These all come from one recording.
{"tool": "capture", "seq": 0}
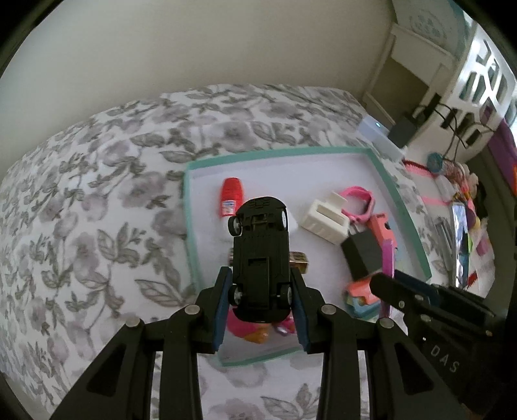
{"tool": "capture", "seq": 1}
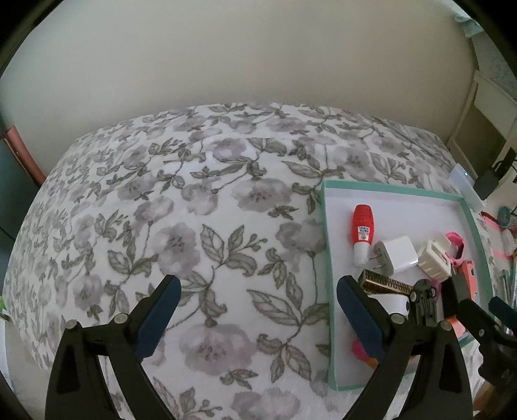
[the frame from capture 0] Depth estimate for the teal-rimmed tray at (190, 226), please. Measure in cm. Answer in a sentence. Seen from the camera, the teal-rimmed tray at (190, 226) lies at a depth of 20.3 centimeters.
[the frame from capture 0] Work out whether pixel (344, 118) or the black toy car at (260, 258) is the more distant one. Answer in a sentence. Of pixel (344, 118) and the black toy car at (260, 258), the one with the larger depth is pixel (344, 118).
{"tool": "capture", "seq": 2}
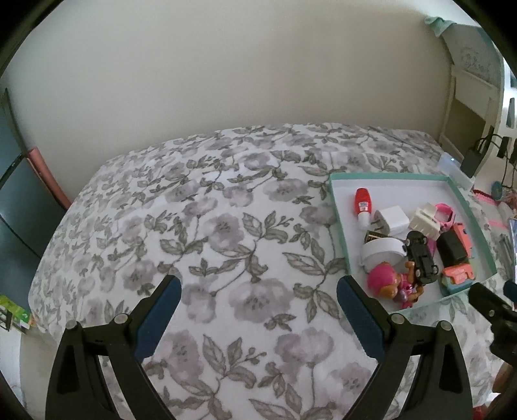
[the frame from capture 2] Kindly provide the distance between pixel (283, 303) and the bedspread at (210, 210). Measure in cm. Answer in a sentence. The distance separating pixel (283, 303) and the bedspread at (210, 210) is roughly 20.2 centimeters.
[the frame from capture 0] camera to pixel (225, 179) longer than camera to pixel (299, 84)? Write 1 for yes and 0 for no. 0
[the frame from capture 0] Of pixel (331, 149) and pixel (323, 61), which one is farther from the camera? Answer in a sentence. From the camera's viewpoint, the farther of pixel (323, 61) and pixel (331, 149) is pixel (323, 61).
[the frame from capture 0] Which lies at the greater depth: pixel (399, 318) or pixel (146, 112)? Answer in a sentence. When pixel (399, 318) and pixel (146, 112) are compared by camera distance, the farther is pixel (146, 112).
